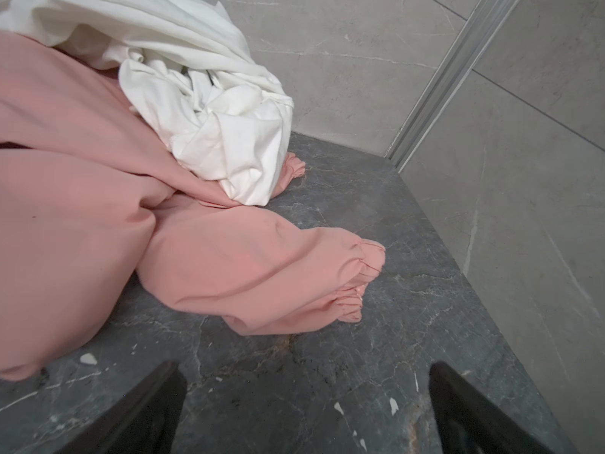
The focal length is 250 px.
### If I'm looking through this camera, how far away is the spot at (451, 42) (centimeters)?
41.9 cm, roughly.

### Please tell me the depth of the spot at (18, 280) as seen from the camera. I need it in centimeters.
Depth: 11.7 cm.

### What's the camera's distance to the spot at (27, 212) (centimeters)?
13.0 cm, roughly.

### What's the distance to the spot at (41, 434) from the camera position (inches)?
Depth: 5.0 in.

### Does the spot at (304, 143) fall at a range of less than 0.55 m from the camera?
yes

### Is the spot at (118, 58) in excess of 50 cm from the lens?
no

